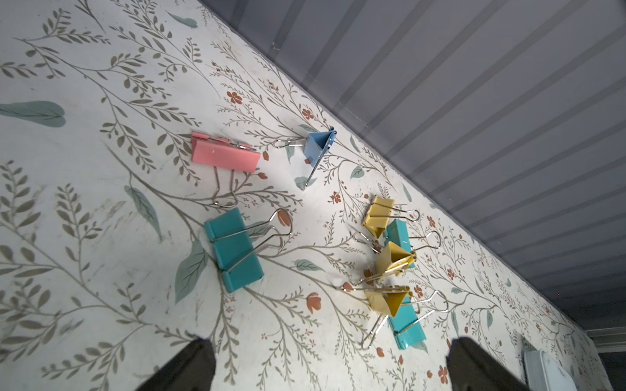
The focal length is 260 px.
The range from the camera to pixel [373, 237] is 294 millimeters.
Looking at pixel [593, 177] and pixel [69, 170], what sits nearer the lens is pixel [69, 170].
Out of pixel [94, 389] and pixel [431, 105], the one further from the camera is pixel [431, 105].
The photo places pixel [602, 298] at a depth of 532 millimeters.
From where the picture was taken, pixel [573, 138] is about 333 millimeters away.
